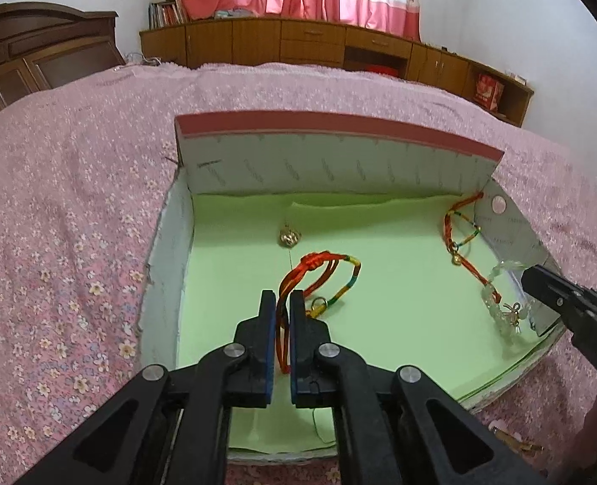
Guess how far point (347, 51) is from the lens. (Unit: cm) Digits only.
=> 171.2
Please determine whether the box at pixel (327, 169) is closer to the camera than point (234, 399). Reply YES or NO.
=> NO
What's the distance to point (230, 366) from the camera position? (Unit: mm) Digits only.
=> 69
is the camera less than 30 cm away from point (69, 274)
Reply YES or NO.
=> YES
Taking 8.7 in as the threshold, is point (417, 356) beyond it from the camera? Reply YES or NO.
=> NO
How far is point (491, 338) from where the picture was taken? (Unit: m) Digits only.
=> 0.141
